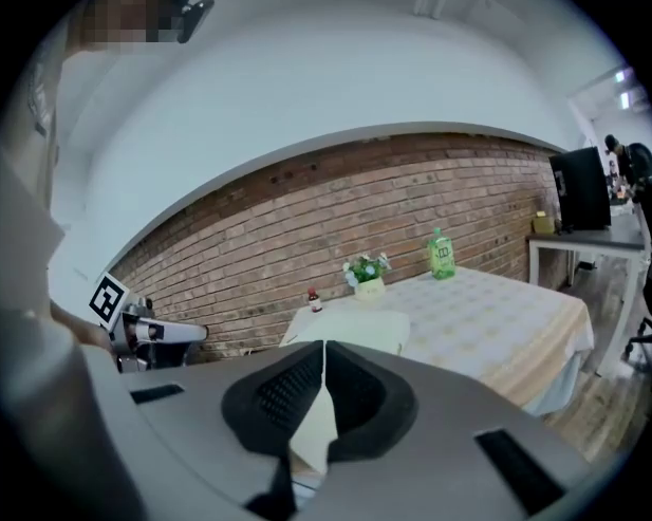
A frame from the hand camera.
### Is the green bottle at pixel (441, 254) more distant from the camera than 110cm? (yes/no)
No.

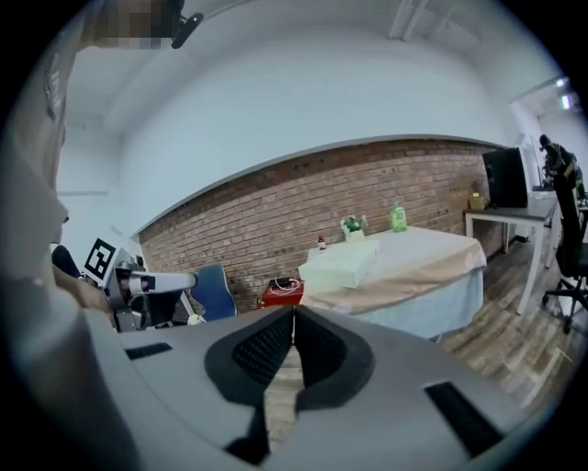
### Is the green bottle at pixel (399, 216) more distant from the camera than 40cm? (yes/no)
Yes.

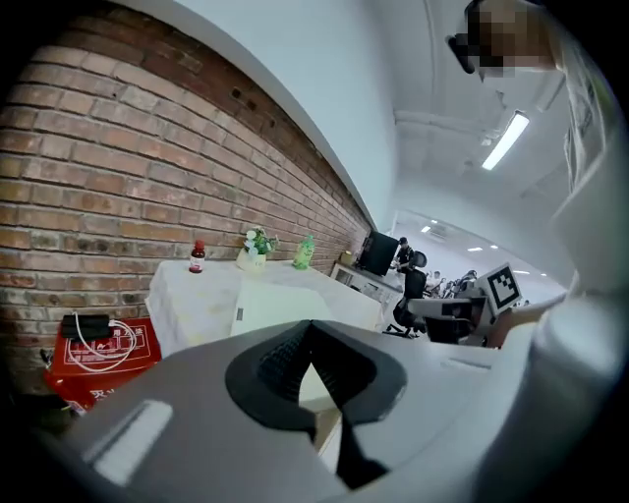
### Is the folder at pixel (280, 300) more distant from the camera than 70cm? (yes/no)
No.

